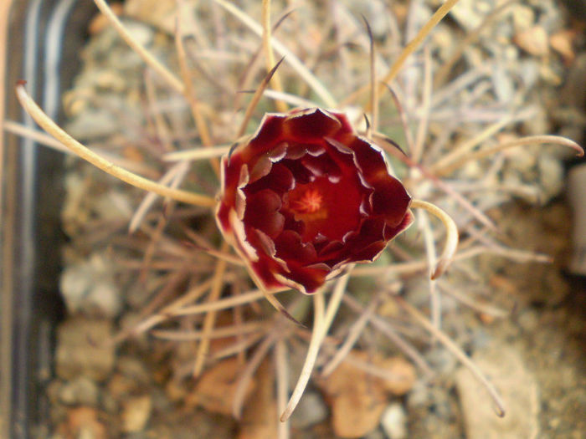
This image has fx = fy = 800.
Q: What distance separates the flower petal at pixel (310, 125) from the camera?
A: about 10.7 cm
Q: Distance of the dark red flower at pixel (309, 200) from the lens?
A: about 11.1 cm
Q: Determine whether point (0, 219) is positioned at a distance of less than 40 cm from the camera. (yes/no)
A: yes
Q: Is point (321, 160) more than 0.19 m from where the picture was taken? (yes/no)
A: no
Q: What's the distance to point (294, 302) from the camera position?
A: about 13.3 cm
